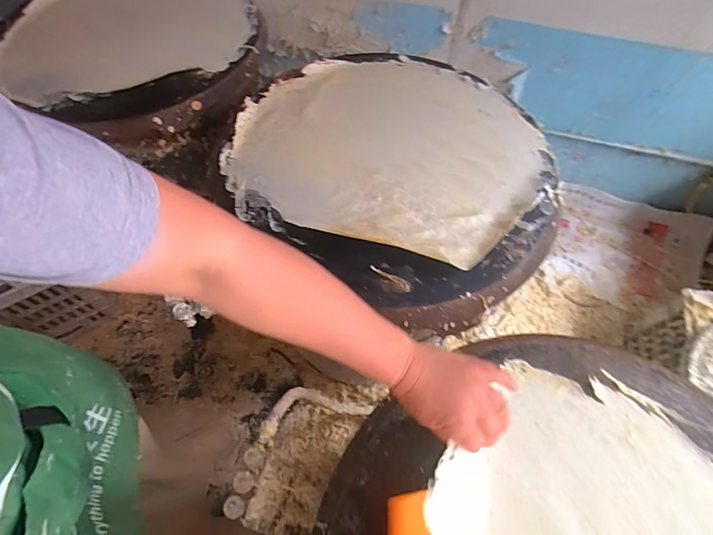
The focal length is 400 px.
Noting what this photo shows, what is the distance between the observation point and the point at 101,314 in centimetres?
133.8

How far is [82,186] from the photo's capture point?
212 mm

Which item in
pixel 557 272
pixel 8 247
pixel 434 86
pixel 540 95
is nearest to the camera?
pixel 8 247

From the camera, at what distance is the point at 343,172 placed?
0.70 metres

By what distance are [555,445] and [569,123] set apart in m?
1.23

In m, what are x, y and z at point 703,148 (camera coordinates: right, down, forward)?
(1.147, -0.395, 1.295)

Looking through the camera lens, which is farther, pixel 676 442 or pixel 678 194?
pixel 678 194

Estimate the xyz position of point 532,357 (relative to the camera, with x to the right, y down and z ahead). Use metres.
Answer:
(0.248, 0.126, 0.566)

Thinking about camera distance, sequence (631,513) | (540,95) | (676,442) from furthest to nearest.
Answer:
(540,95)
(676,442)
(631,513)

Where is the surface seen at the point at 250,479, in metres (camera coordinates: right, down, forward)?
(-0.142, 0.283, 0.549)

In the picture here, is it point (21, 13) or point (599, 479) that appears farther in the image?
point (21, 13)

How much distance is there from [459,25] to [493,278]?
0.94 m

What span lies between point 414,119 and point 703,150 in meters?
1.17

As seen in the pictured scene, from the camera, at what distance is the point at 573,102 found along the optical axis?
128.7 cm

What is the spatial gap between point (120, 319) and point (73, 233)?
1.33m

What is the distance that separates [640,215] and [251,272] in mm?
1788

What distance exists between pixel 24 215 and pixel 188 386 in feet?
4.00

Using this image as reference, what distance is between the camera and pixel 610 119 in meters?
1.30

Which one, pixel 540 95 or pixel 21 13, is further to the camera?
pixel 540 95

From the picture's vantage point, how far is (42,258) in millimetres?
209

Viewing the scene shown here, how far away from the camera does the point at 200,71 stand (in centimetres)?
85.6

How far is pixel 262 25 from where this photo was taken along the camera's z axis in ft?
3.38

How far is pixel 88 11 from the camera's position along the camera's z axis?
0.97 m
